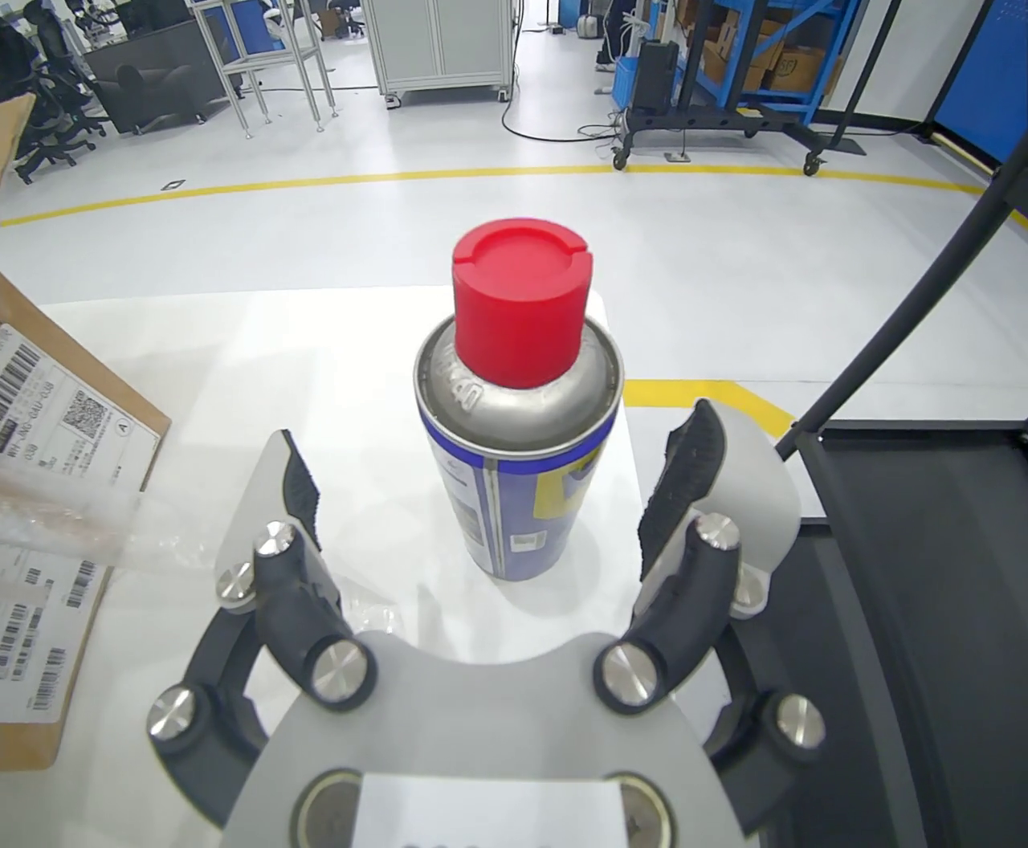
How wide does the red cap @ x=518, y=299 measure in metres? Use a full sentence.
The real-world width of the red cap @ x=518, y=299 is close to 0.031 meters.
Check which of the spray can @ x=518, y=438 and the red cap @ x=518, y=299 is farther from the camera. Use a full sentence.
Depth comparison of the spray can @ x=518, y=438 and the red cap @ x=518, y=299: the farther is the spray can.
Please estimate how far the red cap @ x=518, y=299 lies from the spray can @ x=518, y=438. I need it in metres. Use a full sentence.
As the crow flies, the red cap @ x=518, y=299 to the spray can @ x=518, y=438 is 0.037 meters.
